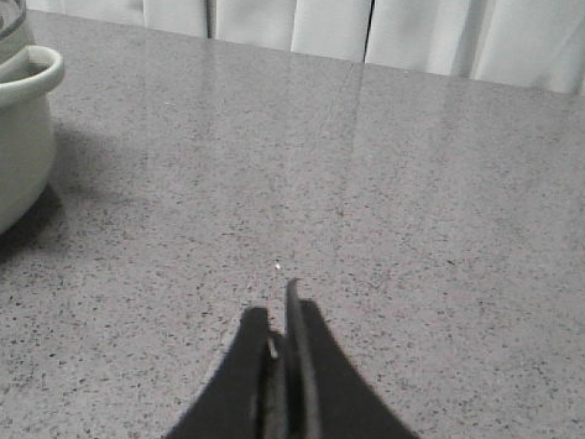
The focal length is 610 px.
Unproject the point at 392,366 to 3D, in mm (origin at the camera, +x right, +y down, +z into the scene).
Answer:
(54, 80, 341)

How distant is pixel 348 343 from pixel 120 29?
0.57m

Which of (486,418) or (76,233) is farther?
(76,233)

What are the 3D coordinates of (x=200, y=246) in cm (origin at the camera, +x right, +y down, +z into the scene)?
(-6.2, 1.8, 41.2)

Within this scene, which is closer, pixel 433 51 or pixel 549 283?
pixel 549 283

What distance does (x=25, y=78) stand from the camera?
1.155 ft

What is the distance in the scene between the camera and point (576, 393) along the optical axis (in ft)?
1.11

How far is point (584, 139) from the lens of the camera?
60.3 cm

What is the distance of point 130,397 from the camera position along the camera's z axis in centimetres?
30.9

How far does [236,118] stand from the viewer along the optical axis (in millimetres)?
579

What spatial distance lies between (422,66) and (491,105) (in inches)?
4.44

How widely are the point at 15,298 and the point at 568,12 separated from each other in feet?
1.97

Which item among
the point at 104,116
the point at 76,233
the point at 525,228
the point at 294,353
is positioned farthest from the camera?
the point at 104,116

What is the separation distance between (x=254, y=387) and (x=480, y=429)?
0.859ft

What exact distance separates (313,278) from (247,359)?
304 millimetres

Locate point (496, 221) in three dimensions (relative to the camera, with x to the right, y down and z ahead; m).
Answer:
(0.153, 0.001, 0.467)

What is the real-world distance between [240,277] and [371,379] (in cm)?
10.5

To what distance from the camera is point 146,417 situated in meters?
0.30

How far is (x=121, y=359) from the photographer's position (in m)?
0.33

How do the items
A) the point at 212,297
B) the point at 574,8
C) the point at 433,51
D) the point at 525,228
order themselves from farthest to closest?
the point at 433,51 > the point at 574,8 > the point at 525,228 > the point at 212,297

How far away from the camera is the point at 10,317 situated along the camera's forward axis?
1.131 feet

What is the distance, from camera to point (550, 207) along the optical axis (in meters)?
0.49

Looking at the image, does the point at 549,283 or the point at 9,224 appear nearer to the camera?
the point at 9,224
